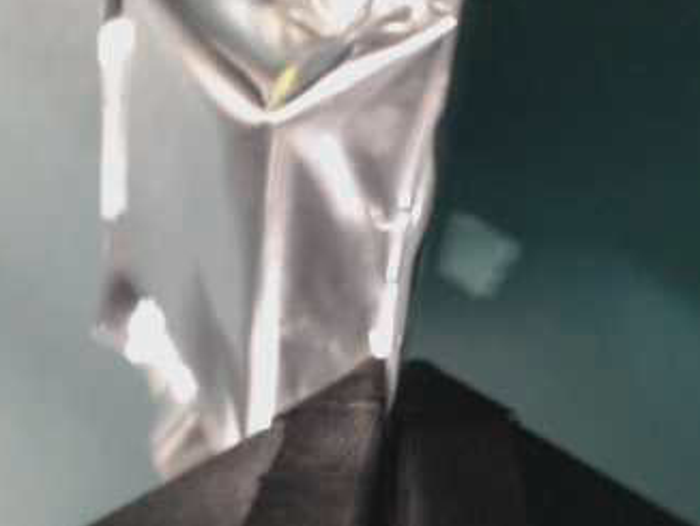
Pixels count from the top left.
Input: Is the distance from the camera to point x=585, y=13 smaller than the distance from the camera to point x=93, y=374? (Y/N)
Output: Y.
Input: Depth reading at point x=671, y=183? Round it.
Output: About 8 inches.
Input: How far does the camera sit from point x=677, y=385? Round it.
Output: About 8 inches.
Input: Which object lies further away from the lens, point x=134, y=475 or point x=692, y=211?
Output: Point x=134, y=475.
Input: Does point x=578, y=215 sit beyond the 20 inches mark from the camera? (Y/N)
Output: N.
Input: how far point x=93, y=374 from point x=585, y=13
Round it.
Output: About 6 inches.
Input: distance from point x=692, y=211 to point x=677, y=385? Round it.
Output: About 1 inch.
